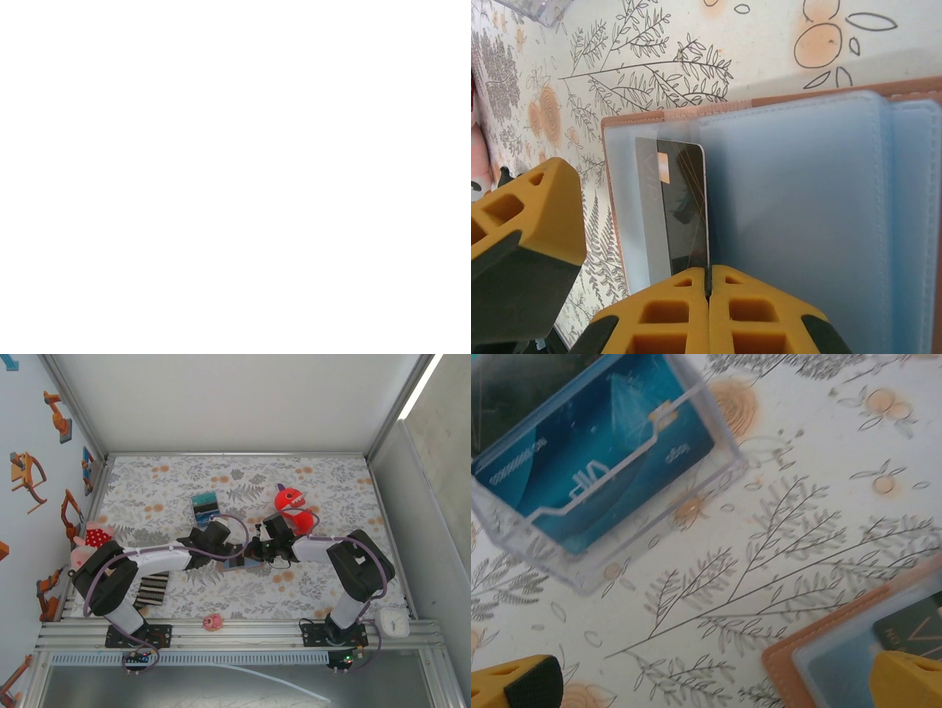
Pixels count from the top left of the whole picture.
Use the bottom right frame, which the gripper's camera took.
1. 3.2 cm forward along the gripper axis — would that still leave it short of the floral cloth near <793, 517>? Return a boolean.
true
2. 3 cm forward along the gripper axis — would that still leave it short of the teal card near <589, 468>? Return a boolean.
true
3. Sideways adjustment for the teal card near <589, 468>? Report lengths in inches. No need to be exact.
left 2 in
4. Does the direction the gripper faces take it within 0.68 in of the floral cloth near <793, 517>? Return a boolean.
false
